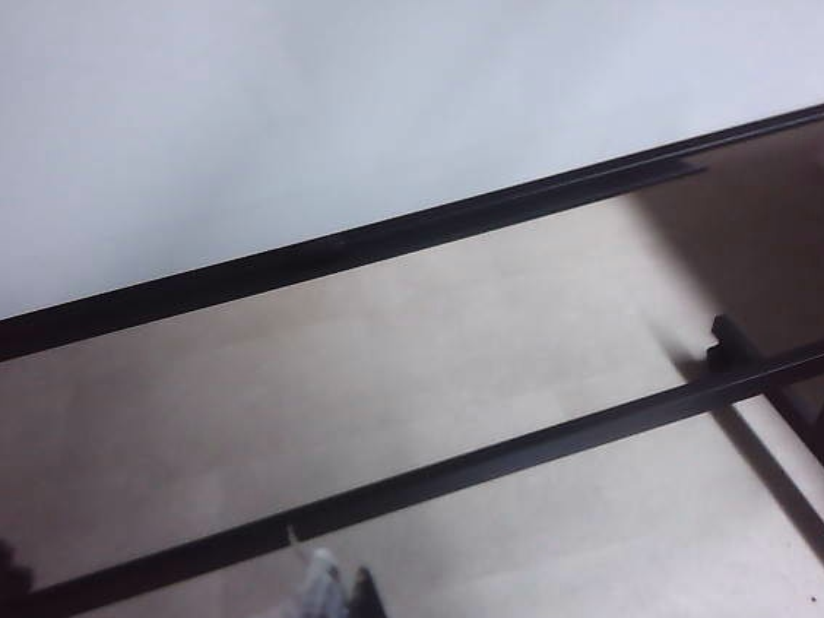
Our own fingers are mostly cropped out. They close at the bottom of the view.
State the lateral offset of the whiteboard located at <222, 107> with respect to the gripper tips. [cm] Use a full sentence. Answer: With respect to the gripper tips, the lateral displacement of the whiteboard located at <222, 107> is 11 cm left.
How far ahead along the tool axis is the whiteboard located at <222, 107> from the TCP, in cm? Use a full sentence. Answer: Counting only the direction the gripper points, the whiteboard located at <222, 107> is ahead of the jaw tips by 35 cm.
